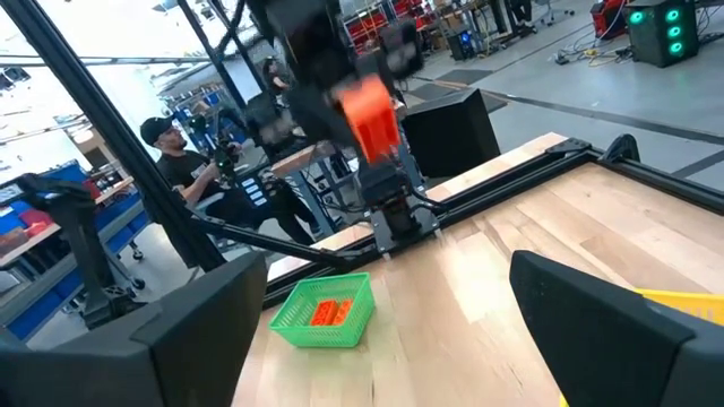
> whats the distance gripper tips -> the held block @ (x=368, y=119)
~19.8cm
